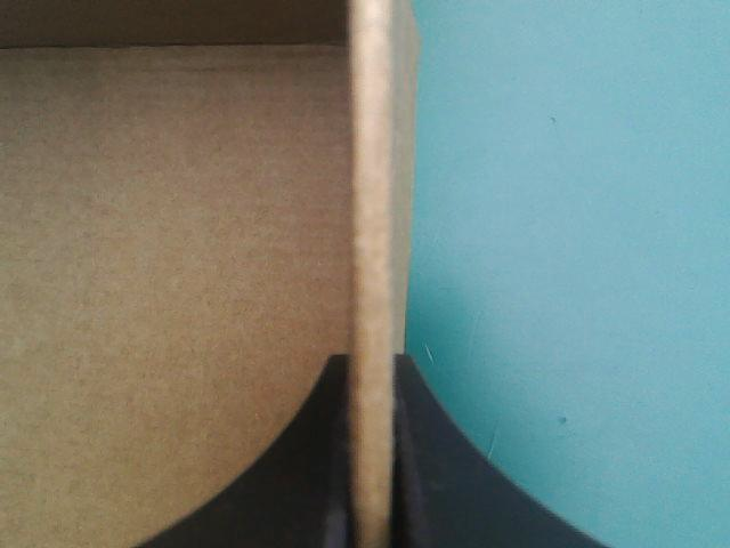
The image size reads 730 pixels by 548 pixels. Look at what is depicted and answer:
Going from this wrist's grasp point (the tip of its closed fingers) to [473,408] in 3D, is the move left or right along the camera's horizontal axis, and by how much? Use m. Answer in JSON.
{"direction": "right", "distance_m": 0.057}

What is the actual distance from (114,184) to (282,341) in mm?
72

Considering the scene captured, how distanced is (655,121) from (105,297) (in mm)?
299

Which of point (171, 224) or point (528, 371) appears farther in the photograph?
point (528, 371)

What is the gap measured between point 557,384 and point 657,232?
99mm

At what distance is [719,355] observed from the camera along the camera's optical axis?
28.1 centimetres

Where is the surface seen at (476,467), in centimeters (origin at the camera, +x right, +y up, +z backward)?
(1.5, -3.0, -7.8)

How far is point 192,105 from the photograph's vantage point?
17.5cm

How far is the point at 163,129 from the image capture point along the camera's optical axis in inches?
6.93

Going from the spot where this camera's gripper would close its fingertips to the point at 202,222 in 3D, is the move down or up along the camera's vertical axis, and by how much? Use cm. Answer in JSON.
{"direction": "up", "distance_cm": 4.0}

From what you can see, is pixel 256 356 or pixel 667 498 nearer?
pixel 256 356

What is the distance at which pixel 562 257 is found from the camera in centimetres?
31.3

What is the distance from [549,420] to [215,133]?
220 mm

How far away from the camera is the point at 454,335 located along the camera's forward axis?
12.35 inches

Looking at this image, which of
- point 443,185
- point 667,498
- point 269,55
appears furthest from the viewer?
point 443,185

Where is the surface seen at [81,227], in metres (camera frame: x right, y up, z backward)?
(-0.089, 0.006, -0.180)

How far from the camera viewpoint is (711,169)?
12.18 inches

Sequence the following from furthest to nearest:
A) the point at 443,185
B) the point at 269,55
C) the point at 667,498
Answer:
the point at 443,185, the point at 667,498, the point at 269,55

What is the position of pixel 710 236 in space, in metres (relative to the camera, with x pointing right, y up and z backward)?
(0.182, 0.006, -0.299)

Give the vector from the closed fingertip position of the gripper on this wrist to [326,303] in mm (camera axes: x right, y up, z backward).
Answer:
(-13, 15, -52)

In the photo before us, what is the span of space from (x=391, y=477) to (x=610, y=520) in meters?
0.236

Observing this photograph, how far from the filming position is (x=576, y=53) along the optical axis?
346 mm

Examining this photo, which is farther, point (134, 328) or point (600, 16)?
point (600, 16)

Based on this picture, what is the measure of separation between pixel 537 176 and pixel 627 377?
0.392 ft

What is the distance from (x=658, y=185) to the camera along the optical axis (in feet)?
1.027

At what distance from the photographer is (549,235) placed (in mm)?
318

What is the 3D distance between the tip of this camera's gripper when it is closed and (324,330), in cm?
5.4
